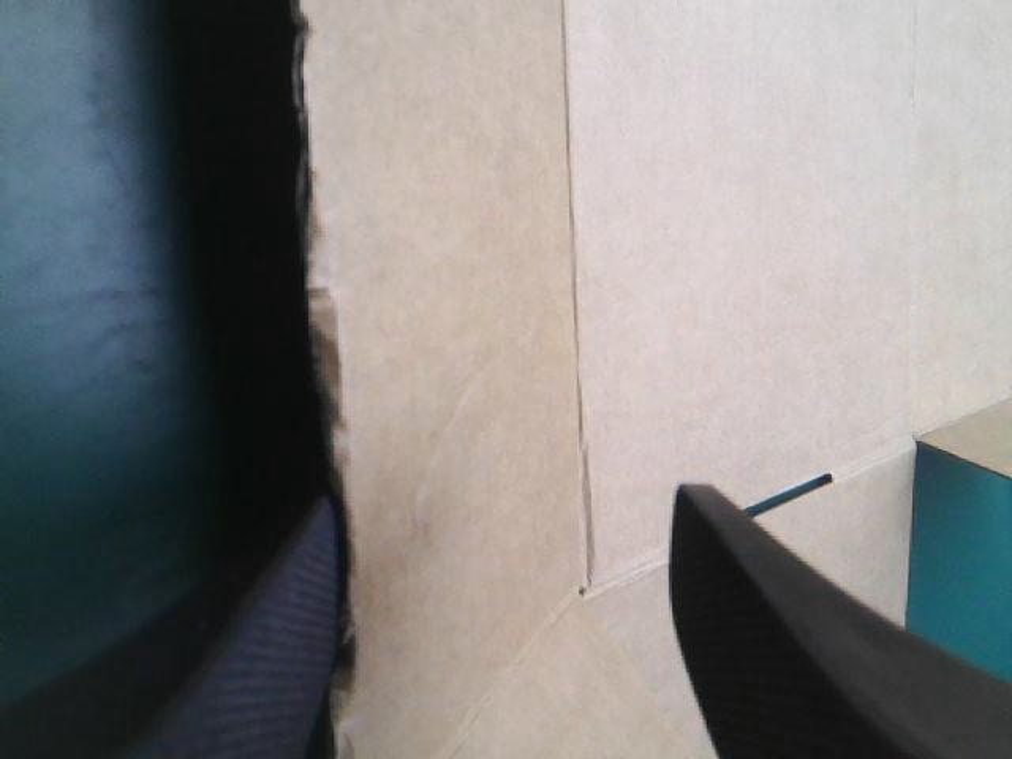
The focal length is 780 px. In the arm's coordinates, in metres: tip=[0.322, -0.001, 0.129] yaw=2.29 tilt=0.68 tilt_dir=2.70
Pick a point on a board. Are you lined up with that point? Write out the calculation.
Board: pixel (728, 237)
Spot straight below the gripper: (342, 468)
Gap right in the picture ~ 0.131 m
Gap up in the picture ~ 0.048 m
Picture right, in the arm's axes = (cos(yaw), sin(yaw)) = (cos(2.29), sin(2.29)) = (-0.659, 0.752)
Picture up, in the arm's axes = (-sin(yaw), cos(yaw)) = (-0.752, -0.659)
Move = gap right * picture right + gap up * picture up = 0.131 * (-0.659, 0.752) + 0.048 * (-0.752, -0.659) = (-0.122, 0.067) m
New position = tip + move = (0.322, -0.001) + (-0.122, 0.067) = (0.200, 0.066) m
Distance to move = sqrt((-0.122)**2 + 0.067**2) = 0.139 m
Lined up (within 0.02 m)? 0.139 >= 0.02, so no
